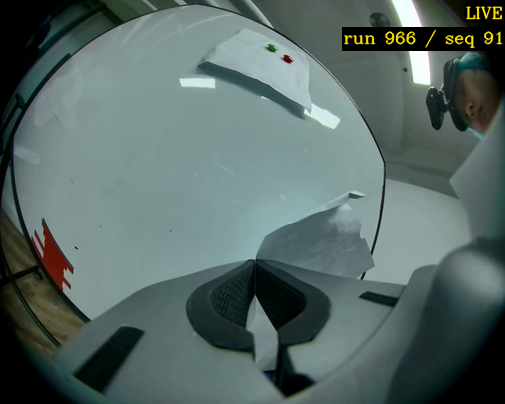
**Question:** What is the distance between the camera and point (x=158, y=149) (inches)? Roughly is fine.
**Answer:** About 4 in

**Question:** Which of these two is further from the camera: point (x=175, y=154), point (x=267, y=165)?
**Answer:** Point (x=267, y=165)

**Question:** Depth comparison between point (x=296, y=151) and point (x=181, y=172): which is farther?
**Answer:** Point (x=296, y=151)

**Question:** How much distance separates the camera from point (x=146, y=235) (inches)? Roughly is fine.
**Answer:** About 4 in

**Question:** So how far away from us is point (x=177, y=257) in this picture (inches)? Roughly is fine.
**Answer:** About 4 in

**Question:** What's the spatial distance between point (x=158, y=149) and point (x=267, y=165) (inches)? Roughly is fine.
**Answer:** About 5 in

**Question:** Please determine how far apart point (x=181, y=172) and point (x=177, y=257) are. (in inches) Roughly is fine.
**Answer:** About 3 in

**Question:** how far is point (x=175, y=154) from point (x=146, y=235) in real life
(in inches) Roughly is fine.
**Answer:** About 3 in

